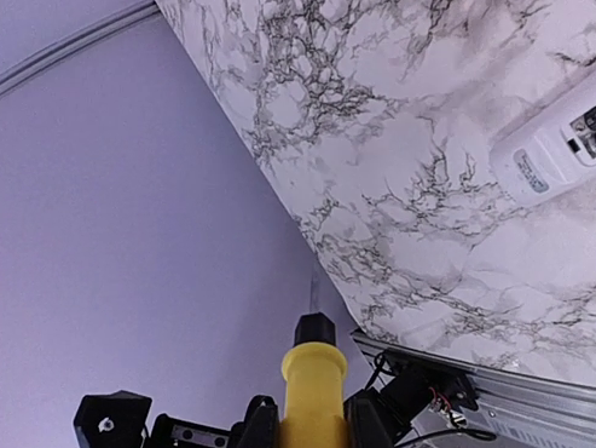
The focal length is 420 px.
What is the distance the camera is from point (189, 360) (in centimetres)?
66.5

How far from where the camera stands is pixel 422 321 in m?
0.474

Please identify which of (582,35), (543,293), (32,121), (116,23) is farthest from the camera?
(116,23)

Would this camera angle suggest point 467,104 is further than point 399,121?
No

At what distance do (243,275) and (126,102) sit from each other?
376 millimetres

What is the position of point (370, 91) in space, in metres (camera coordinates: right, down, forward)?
(0.059, -0.107, 0.324)

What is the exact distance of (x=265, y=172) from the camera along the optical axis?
0.646 metres

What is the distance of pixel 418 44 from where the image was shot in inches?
9.84

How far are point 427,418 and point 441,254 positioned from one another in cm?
43.3

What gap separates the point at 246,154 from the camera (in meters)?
0.735

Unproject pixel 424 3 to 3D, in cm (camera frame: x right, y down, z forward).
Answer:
(7.8, -13.6, 22.5)

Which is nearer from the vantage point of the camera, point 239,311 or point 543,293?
point 543,293

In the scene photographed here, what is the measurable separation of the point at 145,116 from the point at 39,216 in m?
0.259

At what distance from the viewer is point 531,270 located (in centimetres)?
27.5

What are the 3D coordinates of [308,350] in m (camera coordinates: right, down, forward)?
(0.003, 0.036, 0.115)

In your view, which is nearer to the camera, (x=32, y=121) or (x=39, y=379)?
(x=39, y=379)

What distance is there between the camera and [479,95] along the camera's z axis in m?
0.233

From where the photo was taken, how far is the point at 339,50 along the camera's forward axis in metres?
0.325

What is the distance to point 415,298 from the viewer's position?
45.7 cm

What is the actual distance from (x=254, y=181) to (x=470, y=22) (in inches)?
22.03

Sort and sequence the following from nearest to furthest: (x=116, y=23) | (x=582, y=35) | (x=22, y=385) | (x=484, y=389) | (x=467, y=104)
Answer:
1. (x=582, y=35)
2. (x=467, y=104)
3. (x=484, y=389)
4. (x=22, y=385)
5. (x=116, y=23)

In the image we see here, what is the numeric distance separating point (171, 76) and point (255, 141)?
0.254 metres

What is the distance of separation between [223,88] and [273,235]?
0.878 feet
